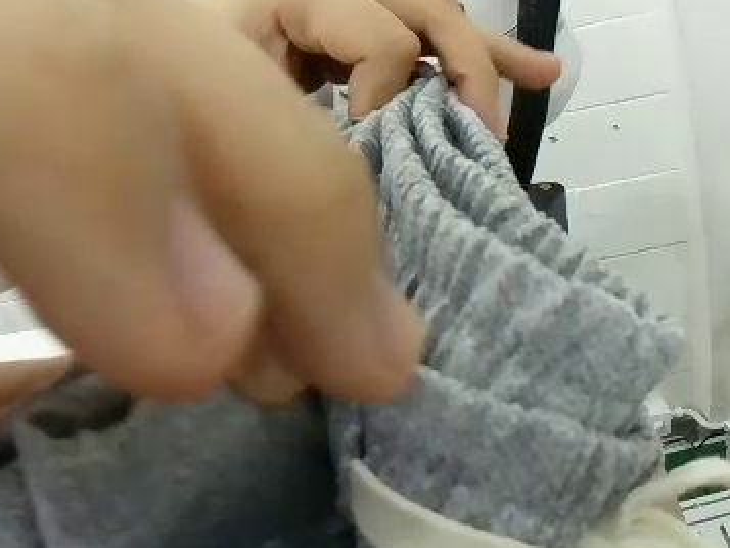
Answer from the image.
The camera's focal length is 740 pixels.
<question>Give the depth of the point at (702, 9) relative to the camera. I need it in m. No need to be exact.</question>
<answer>The depth of the point at (702, 9) is 1.49 meters.</answer>
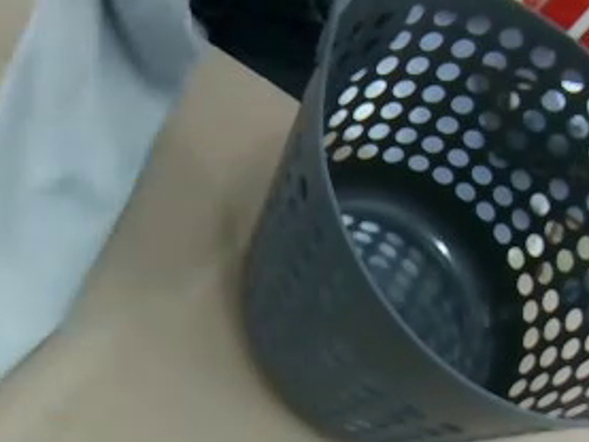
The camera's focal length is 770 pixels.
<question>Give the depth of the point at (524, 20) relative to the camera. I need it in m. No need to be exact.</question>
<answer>The depth of the point at (524, 20) is 0.43 meters.</answer>
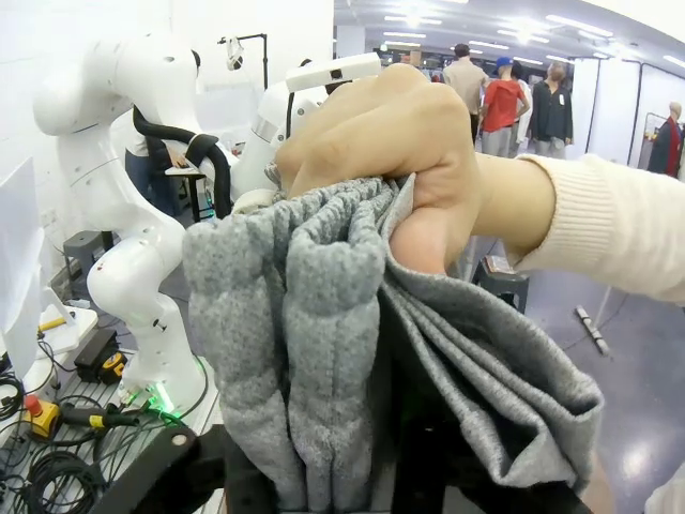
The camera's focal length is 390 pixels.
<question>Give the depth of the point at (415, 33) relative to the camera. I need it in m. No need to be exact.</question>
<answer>The depth of the point at (415, 33) is 5.45 meters.</answer>
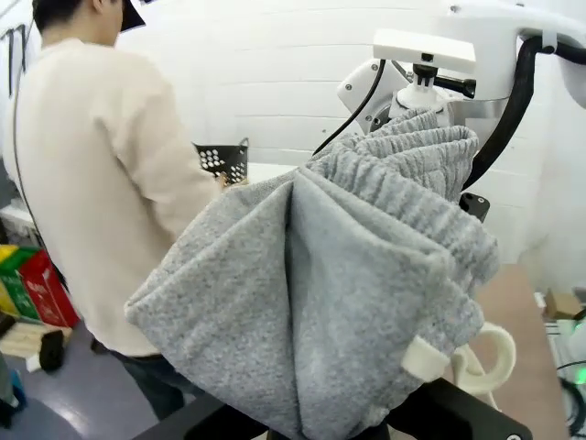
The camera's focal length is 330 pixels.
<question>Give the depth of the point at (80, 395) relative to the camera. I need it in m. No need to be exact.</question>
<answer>The depth of the point at (80, 395) is 1.29 meters.</answer>
